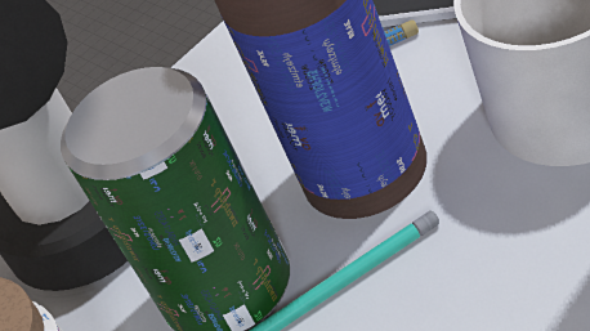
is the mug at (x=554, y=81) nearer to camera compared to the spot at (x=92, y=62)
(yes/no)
Yes
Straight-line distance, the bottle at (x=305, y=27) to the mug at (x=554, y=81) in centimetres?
11.8
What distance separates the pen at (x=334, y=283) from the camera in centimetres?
61.6
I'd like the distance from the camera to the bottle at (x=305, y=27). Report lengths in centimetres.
56.5
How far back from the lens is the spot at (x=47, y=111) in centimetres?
63.3
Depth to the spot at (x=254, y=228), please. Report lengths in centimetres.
59.6
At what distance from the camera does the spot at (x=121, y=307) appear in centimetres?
66.0
